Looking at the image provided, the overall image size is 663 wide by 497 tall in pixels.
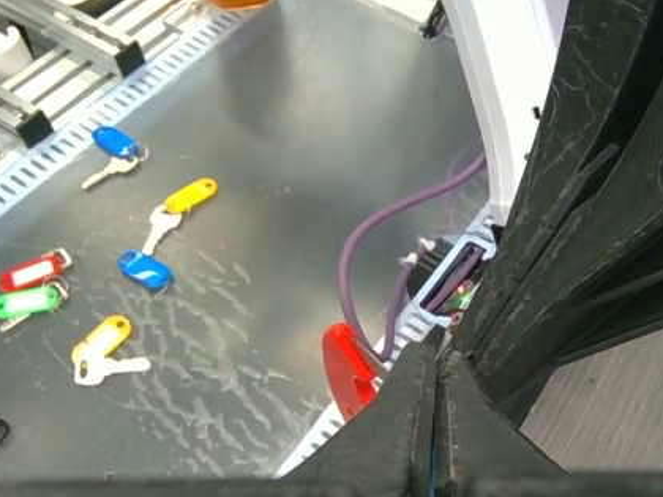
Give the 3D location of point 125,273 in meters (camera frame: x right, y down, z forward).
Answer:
(-0.164, 0.022, 0.593)

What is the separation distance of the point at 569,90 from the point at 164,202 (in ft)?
1.71

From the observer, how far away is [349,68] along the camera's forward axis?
717mm

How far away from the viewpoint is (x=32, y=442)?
1.703ft

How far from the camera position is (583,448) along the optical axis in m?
0.48

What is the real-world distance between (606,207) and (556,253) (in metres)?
0.01

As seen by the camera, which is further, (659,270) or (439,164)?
(439,164)

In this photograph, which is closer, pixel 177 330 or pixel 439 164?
pixel 177 330

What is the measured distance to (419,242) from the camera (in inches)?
23.33

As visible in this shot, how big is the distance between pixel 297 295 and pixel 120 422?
16.0 centimetres

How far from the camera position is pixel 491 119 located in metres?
0.41

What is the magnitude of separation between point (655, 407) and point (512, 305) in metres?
0.41

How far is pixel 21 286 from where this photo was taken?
1.933ft

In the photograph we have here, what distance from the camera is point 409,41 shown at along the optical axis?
73.5 centimetres

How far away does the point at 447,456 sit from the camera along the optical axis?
84 mm

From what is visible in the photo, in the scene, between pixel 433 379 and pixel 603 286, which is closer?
pixel 433 379

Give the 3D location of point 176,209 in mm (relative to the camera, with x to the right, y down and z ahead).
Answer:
(-130, -33, 621)

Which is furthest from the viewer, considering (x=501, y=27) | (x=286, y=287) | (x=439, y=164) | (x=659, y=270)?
(x=439, y=164)

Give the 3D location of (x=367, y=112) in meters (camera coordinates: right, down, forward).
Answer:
(0.037, -0.133, 0.682)

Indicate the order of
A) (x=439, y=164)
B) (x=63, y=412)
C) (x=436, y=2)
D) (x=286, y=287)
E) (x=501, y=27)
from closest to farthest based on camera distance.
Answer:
(x=501, y=27) < (x=63, y=412) < (x=286, y=287) < (x=439, y=164) < (x=436, y=2)

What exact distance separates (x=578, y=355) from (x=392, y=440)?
0.09 metres

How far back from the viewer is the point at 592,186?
0.14 metres

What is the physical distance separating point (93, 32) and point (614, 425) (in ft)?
2.01
